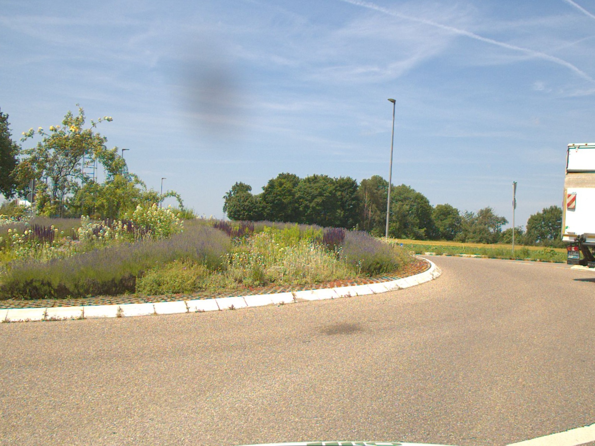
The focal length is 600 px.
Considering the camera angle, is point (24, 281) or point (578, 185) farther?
point (578, 185)

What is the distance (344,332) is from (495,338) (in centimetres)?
203

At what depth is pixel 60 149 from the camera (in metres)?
19.4

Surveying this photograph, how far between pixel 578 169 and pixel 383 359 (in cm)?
1208

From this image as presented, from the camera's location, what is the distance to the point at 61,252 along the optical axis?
12.0 m

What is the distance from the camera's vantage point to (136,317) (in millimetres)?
9074

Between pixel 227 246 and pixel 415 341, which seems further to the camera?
pixel 227 246

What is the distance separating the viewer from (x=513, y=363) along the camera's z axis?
652 cm

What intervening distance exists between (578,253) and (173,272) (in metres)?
11.1

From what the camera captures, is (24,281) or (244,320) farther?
(24,281)

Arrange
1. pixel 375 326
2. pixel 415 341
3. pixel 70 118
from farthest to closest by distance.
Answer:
pixel 70 118, pixel 375 326, pixel 415 341

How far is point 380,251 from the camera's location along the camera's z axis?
14597mm

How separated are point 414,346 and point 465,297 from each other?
4.79 m

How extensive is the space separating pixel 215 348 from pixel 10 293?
4471 mm

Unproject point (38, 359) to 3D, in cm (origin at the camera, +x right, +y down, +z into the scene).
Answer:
(-278, 140, 658)

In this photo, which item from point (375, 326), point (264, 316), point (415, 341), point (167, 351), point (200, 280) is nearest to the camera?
point (167, 351)

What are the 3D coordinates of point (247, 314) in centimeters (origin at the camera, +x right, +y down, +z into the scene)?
(-78, 137, 949)

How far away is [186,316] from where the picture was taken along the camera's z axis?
9229 mm

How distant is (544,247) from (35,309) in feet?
96.0

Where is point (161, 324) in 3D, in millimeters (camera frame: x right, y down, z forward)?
(-1925, 1365, 8597)

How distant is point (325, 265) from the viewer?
1376cm

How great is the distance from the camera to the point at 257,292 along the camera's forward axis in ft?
35.2

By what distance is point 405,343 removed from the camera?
7.39 meters
